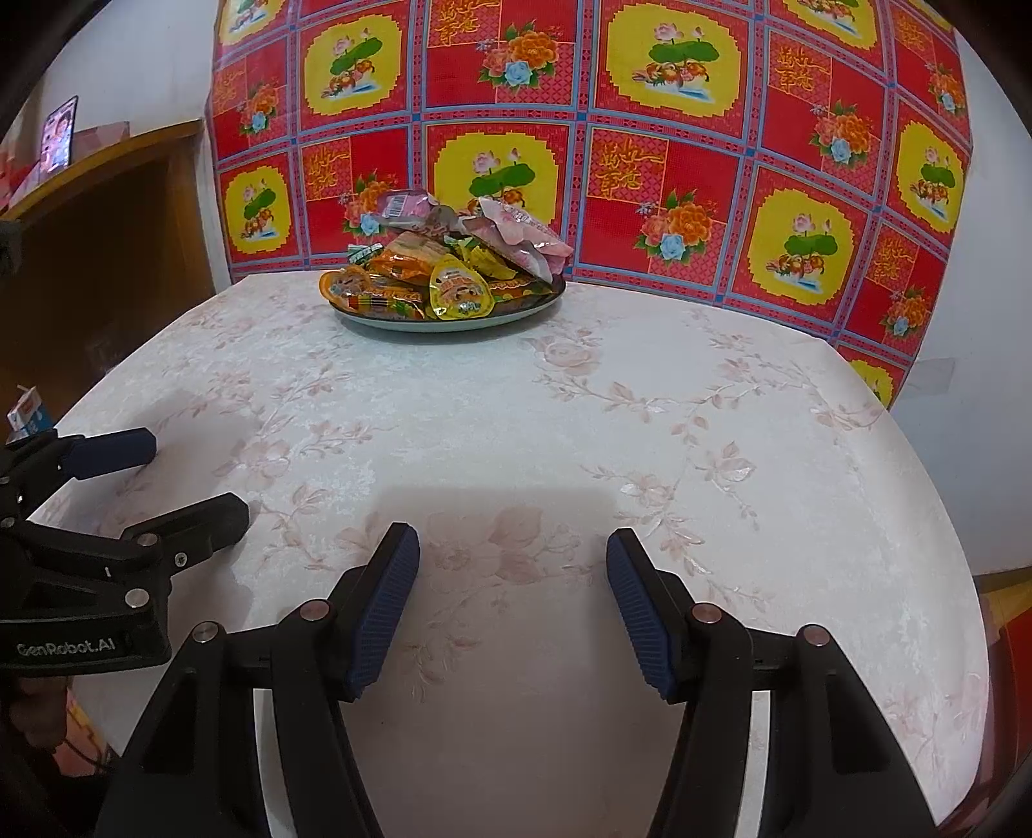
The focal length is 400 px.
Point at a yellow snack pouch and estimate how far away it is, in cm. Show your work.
Location: (460, 295)
Edge pixels: (429, 288), (488, 286)
Span in pixels = sqrt((488 - 429)**2 + (288 - 286)**2) = 59 px
Actual span ~ 3.5 cm
Depth = focal length * actual span / span in pixels = 400 * 3.5 / 59 = 23.7 cm
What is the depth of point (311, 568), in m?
0.114
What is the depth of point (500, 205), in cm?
21.7
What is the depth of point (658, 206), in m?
0.286
